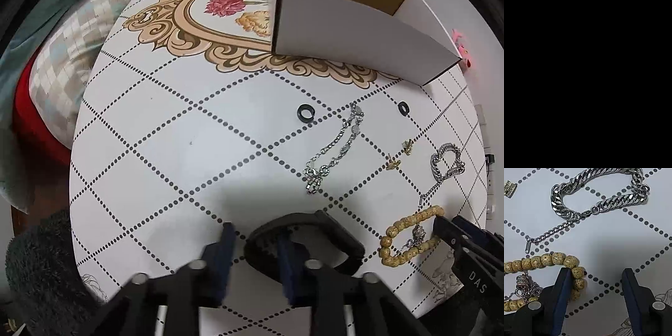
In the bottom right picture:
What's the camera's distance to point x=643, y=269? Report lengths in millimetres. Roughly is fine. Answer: 130 mm
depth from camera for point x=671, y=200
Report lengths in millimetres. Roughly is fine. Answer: 125 mm
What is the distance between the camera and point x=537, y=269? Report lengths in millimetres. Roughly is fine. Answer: 134 mm
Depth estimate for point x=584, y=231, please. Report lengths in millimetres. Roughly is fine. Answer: 130 mm
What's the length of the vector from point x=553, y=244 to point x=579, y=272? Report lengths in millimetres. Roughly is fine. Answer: 30 mm
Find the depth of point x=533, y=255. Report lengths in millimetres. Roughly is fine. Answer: 133 mm
